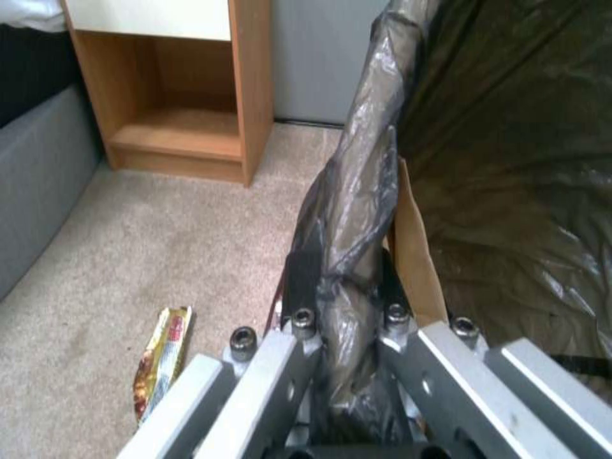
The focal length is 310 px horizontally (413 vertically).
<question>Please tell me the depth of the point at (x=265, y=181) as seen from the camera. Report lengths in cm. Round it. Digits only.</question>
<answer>86</answer>
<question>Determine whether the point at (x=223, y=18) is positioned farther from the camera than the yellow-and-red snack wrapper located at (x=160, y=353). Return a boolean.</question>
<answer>true</answer>
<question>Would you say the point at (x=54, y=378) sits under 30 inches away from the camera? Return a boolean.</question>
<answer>true</answer>
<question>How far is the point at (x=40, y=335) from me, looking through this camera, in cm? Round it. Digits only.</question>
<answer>53</answer>
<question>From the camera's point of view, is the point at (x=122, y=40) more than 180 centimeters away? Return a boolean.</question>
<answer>false</answer>
